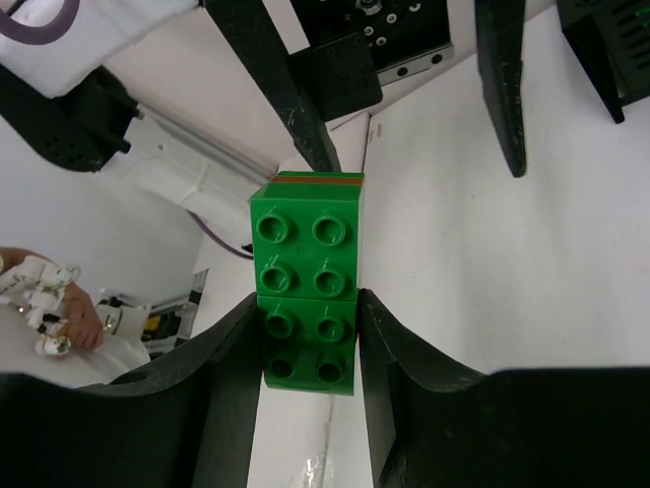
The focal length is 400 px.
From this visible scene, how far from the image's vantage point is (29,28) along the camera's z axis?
0.949 feet

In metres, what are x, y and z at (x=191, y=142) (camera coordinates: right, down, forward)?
(-0.269, -0.206, 0.792)

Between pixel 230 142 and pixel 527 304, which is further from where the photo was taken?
pixel 230 142

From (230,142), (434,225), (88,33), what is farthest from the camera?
(230,142)

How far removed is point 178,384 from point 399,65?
0.690 ft

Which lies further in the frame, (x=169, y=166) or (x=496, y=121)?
(x=169, y=166)

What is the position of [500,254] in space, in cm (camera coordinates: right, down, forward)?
(17.9, 0.8, 41.3)

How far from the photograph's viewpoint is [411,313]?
0.470 m

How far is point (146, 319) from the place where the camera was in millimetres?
1136

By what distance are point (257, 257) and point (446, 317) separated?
1.162 ft

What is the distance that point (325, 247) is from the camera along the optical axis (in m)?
0.115

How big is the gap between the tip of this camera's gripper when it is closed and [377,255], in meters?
0.412

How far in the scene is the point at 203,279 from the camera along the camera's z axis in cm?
99.5

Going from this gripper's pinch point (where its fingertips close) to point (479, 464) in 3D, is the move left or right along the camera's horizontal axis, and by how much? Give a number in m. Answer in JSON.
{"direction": "right", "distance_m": 0.020}

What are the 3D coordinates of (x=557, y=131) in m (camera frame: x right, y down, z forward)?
(0.243, -0.121, 0.419)

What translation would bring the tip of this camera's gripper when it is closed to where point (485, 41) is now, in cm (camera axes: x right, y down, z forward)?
(7.8, -11.3, 3.2)

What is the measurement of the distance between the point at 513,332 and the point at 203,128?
0.693m

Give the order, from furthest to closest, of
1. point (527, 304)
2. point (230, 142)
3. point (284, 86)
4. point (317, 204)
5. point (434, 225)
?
point (230, 142) → point (434, 225) → point (527, 304) → point (284, 86) → point (317, 204)

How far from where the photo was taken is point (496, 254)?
0.417m

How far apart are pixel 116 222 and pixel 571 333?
1542 millimetres

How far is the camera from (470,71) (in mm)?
560

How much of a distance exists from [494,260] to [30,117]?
0.452 m

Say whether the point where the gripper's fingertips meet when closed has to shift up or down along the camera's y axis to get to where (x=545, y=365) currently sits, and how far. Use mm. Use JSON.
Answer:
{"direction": "down", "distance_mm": 82}

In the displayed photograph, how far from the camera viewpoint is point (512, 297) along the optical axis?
1.264ft

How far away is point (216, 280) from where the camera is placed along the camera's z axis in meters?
0.934

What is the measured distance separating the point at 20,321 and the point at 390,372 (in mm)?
915

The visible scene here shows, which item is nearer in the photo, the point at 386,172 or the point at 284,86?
the point at 284,86
